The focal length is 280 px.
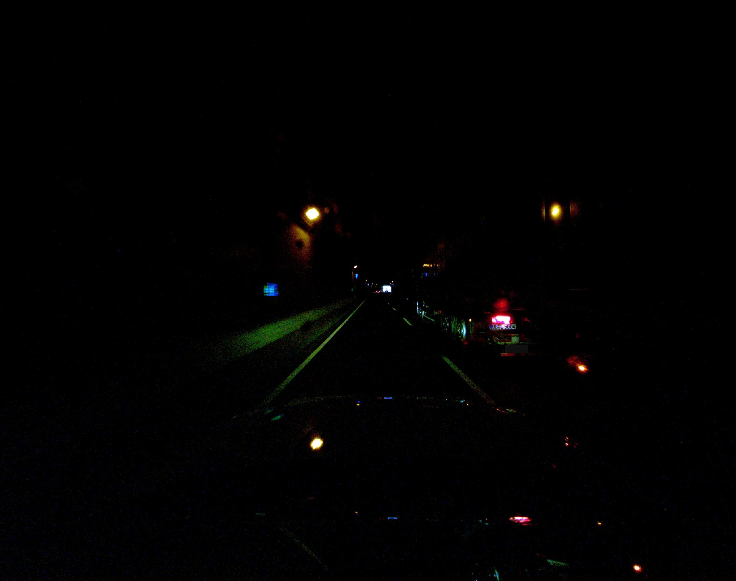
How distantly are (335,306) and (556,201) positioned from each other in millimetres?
16294

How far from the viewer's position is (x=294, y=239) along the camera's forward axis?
915 cm

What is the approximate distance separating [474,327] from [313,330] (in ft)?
17.9

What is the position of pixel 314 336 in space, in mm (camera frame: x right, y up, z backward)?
(-1864, -1491, -8801)

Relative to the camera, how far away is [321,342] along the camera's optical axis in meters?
8.30

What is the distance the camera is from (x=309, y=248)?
37.0 feet

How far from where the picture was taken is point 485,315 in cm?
577

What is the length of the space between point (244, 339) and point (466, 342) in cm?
516

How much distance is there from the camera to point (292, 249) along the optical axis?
895cm

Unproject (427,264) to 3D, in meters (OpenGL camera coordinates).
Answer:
(2.18, 0.97, -11.05)

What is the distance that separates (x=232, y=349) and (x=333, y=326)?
6890mm

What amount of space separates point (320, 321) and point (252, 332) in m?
6.33

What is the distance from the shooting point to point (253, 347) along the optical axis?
607 cm

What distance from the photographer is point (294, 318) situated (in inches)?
358

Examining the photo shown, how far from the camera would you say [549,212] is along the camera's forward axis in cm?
335

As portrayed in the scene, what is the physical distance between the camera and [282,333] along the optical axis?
7.97 meters

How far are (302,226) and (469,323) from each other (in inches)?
270

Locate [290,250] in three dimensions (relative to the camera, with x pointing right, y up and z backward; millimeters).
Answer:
(-2607, 1204, -8662)
